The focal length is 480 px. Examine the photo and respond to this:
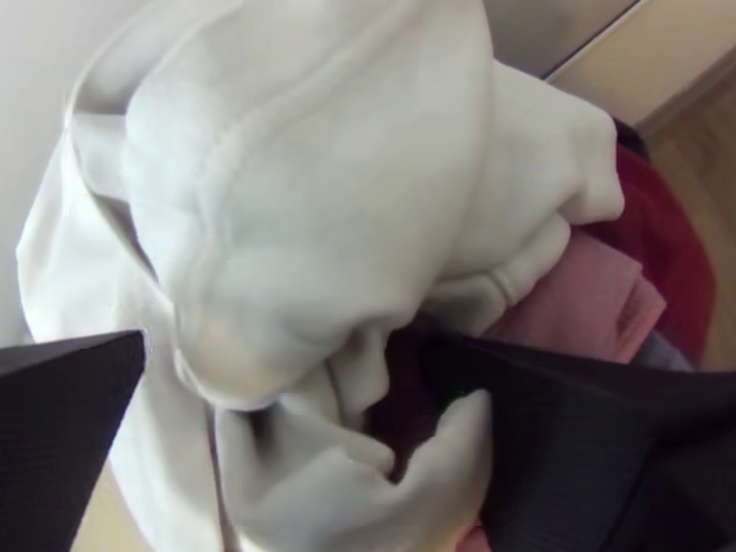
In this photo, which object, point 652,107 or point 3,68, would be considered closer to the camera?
point 3,68

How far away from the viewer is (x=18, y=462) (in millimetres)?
54

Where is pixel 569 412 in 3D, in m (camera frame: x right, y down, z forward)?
(0.031, 0.021, 0.066)

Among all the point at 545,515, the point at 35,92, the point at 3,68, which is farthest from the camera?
the point at 35,92

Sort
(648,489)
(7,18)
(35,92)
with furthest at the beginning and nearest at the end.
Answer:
(35,92), (7,18), (648,489)

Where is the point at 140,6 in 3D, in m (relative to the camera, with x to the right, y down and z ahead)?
(-0.200, -0.244, 0.344)

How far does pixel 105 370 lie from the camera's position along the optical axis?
3.22 inches

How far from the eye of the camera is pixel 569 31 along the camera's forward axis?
1.767 feet

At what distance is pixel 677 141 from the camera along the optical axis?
83.3 cm

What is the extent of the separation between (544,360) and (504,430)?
0.054 feet

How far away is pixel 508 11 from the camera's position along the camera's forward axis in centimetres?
48.6

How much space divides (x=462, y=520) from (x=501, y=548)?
0.011m

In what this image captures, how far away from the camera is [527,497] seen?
0.245 feet

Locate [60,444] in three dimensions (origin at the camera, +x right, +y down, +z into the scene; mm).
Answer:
(-51, 31, 65)

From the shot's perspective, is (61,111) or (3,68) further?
(61,111)

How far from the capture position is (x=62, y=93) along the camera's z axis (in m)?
0.389

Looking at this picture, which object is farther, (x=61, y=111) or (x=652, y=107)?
(x=652, y=107)

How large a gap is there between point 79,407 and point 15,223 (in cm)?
63.0

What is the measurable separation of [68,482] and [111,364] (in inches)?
1.03

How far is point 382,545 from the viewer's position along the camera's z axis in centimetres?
7.8

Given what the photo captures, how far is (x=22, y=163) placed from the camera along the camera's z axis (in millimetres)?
445

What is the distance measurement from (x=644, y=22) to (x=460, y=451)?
73.7 centimetres
